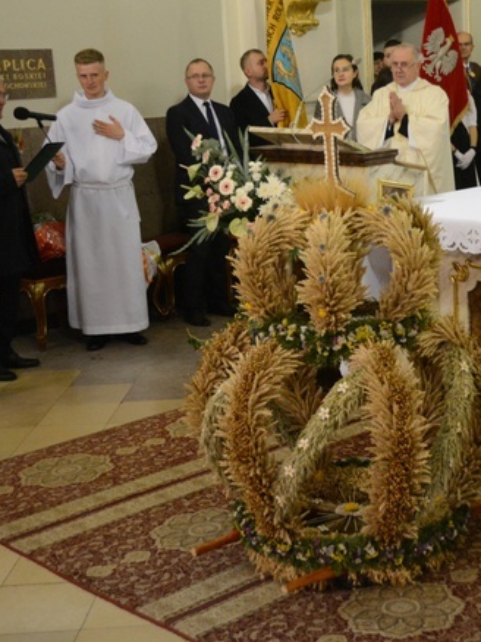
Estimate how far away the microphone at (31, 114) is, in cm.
711.3
